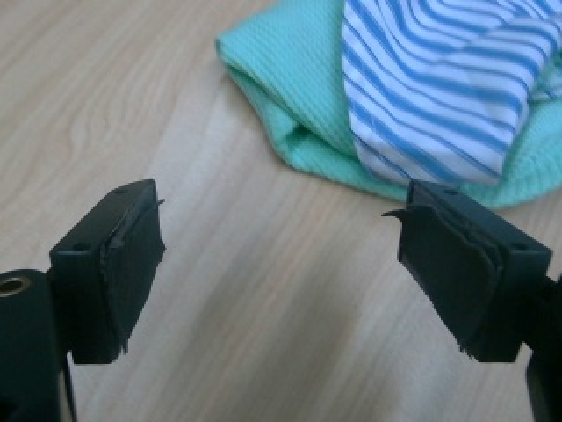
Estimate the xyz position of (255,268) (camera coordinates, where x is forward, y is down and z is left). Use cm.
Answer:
(13.2, 2.0, 0.9)

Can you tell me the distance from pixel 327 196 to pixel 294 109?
0.034 m

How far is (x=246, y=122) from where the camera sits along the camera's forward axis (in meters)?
0.155

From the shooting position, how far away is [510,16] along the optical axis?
14.9 centimetres

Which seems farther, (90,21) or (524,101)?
(90,21)

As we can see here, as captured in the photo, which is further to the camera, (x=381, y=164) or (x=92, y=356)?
(x=381, y=164)

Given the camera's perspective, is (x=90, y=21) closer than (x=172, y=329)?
No

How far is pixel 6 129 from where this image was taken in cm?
14.9

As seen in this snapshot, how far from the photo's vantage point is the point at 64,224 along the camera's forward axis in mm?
135

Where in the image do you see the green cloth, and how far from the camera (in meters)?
[278,97], 0.142 meters

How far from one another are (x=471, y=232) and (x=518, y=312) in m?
0.016

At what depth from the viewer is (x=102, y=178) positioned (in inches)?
5.63

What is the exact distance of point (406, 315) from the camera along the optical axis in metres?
0.128

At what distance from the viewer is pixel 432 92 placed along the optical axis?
0.446 ft

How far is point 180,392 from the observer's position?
0.116 metres

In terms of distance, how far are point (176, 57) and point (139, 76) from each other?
0.061 ft

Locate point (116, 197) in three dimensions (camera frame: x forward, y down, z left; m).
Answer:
(0.089, -0.003, 0.040)

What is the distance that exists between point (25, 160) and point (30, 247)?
3.7cm
